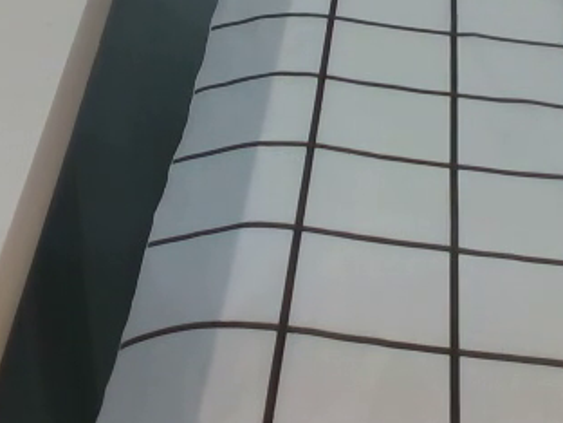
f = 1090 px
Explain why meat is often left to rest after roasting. Resting lets the juices settle back through the meat, so less is lost when it is cut.
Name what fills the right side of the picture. A white covering with dark grid lines
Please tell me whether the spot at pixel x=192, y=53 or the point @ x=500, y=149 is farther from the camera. the spot at pixel x=192, y=53
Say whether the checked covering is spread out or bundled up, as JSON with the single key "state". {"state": "spread out"}
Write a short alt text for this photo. A white cloth-like covering with dark grid lines curves down over an edge beside a dark gap.
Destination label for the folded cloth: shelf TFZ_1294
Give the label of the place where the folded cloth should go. TFZ_1294
